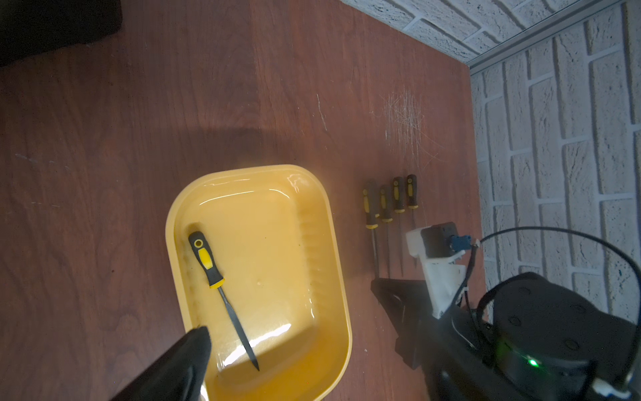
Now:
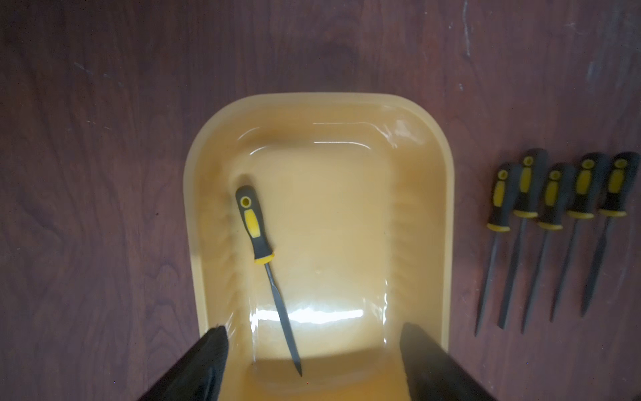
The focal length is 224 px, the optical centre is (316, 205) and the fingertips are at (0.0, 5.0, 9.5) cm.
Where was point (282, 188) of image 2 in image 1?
[224, 228]
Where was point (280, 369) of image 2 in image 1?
[241, 371]
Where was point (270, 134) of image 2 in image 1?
[210, 193]
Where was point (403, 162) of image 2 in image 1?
[302, 198]
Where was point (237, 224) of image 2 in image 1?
[191, 262]
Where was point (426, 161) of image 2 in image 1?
[314, 196]
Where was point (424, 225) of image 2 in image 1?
[321, 233]
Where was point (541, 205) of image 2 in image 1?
[380, 209]
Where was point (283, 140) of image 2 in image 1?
[220, 195]
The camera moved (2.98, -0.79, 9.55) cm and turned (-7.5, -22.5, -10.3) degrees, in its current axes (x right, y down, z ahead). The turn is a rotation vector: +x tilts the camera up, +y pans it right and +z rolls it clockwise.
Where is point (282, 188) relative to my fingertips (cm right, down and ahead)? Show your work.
Match in image 1: (224, 228)
Lens distortion: small
Corrected for the turn = (224, 228) rotated by (7.5, 22.5, 10.3) degrees = (317, 190)
Disparity in x = 317 − 282 = 35 px
Pixels from centre = 317 − 316 = 1 px
Depth = (focal length × move right − pixels from centre × move ahead) ÷ disparity = (224 × 2.98 − 1 × 9.55) ÷ 35 = (667.52 − 9.55) ÷ 35 = 657.97 ÷ 35 = 18.8 cm
Right of the camera = (x − centre x) × depth ÷ focal length = (282 − 316) × 18.8 ÷ 224 = -2.9 cm
Down from the camera = (y − centre y) × depth ÷ focal length = (188 − 205) × 18.8 ÷ 224 = -1.4 cm
From the fingertips = (right, down, depth) − fingertips = (-2.9, -1.4, 18.8) − (0.0, 5.0, 9.5) = (-2.9, -6.4, 9.3) cm
Is that point where the fingertips would close? no
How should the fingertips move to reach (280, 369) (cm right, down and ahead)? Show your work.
Match in image 1: (241, 371)
Lens distortion: small
Corrected for the turn = (241, 371) rotated by (7.5, 22.5, 10.3) degrees = (312, 314)
Disparity in y = 314 − 369 = -55 px
Pixels from centre = 314 − 205 = 109 px
Depth = (focal length × move down − pixels from centre × move ahead) ÷ disparity = (224 × (-0.79) − 109 × 9.55) ÷ (-55) = (-176.96 − 1040.95) ÷ (-55) = -1217.91 ÷ (-55) = 22.1 cm
Right of the camera ≈ -3.5 cm
Down from the camera ≈ 15.1 cm
From the fingertips = (right, down, depth) − fingertips = (-3.5, 15.1, 22.1) − (0.0, 5.0, 9.5) = (-3.5, 10.1, 12.6) cm
Is that point where the fingertips would close? no
